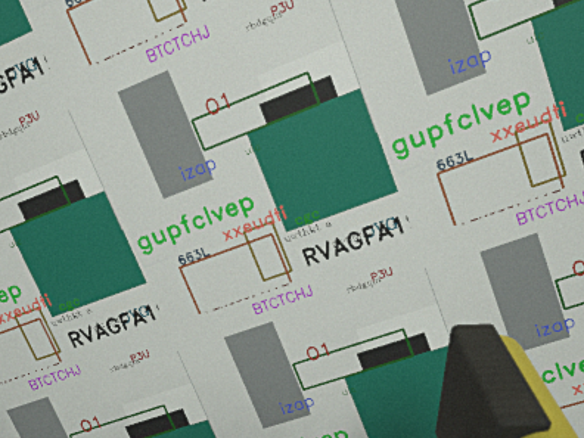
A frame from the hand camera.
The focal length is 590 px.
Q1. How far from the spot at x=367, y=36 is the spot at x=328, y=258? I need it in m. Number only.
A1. 0.050

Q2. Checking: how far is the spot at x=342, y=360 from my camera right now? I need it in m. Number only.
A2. 0.144

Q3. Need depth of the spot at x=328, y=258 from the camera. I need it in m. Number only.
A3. 0.139

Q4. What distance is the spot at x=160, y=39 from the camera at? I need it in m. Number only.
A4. 0.130

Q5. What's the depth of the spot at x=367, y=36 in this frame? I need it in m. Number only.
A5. 0.128

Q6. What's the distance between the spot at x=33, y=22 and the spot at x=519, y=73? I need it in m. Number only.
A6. 0.107

